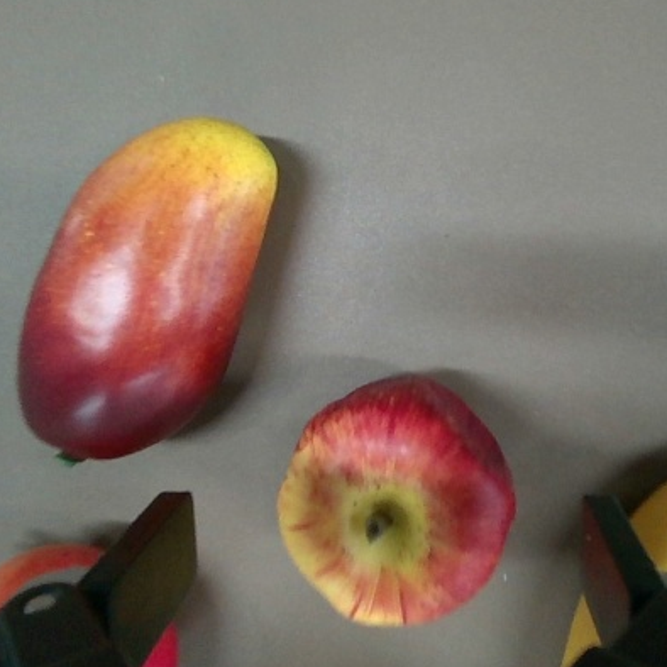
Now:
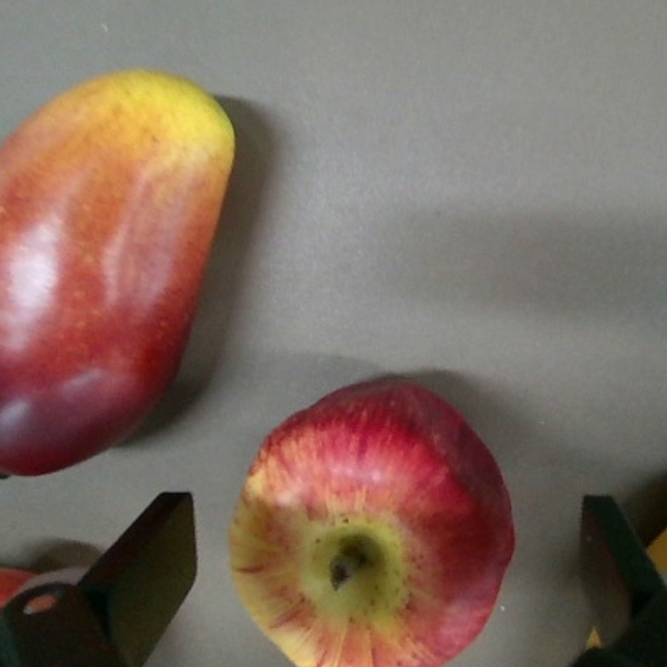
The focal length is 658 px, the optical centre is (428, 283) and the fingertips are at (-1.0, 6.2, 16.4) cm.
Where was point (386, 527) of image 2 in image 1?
[411, 491]
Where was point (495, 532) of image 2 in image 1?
[499, 496]
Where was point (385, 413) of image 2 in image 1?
[408, 399]
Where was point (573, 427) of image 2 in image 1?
[563, 417]
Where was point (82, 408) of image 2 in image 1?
[153, 399]
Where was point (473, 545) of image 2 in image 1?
[482, 506]
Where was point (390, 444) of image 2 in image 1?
[414, 423]
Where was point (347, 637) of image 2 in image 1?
[380, 582]
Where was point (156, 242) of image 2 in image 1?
[215, 261]
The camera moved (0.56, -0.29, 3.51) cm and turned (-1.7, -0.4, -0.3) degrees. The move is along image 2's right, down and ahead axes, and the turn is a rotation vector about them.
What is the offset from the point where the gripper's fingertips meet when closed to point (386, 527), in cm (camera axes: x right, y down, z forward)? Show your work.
Same point in image 1: (411, 491)
Lens distortion: small
Without the rotation = (411, 491) rotated by (1.7, 0.4, 0.3) degrees = (415, 470)
Disparity in y = 470 − 527 = -57 px
Pixels from centre = 470 − 283 = 187 px
Depth = (focal length × move down − pixels from centre × move ahead) ÷ disparity = (658 × (-0.29) − 187 × 3.51) ÷ (-57) = (-190.82 − 656.37) ÷ (-57) = -847.19 ÷ (-57) = 14.9 cm
Right of the camera = (x − centre x) × depth ÷ focal length = (386 − 428) × 14.9 ÷ 658 = -1.0 cm
Down from the camera = (y − centre y) × depth ÷ focal length = (527 − 283) × 14.9 ÷ 658 = 5.5 cm
Offset = (right, down, depth) − fingertips = (-1.0, 5.5, 14.9) − (-1.0, 6.2, 16.4) = (0.0, -0.7, -1.5) cm
Between the fingers? yes
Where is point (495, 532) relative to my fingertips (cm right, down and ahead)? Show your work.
Same point in image 1: (499, 496)
Lens distortion: small
Without the rotation = (499, 496) rotated by (1.7, 0.4, 0.3) degrees = (502, 475)
Disparity in y = 475 − 532 = -57 px
Pixels from centre = 475 − 283 = 192 px
Depth = (focal length × move down − pixels from centre × move ahead) ÷ disparity = (658 × (-0.29) − 192 × 3.51) ÷ (-57) = (-190.82 − 673.92) ÷ (-57) = -864.74 ÷ (-57) = 15.2 cm
Right of the camera = (x − centre x) × depth ÷ focal length = (495 − 428) × 15.2 ÷ 658 = 1.5 cm
Down from the camera = (y − centre y) × depth ÷ focal length = (532 − 283) × 15.2 ÷ 658 = 5.8 cm
Offset = (right, down, depth) − fingertips = (1.5, 5.8, 15.2) − (-1.0, 6.2, 16.4) = (2.5, -0.4, -1.2) cm
Between the fingers? maybe
